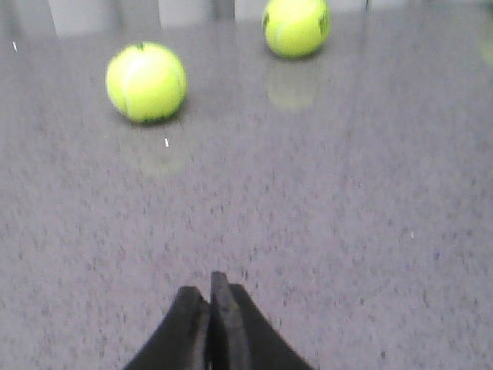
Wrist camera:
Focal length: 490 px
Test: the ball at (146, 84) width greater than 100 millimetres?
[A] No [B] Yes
A

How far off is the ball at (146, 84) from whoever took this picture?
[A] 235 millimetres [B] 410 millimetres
B

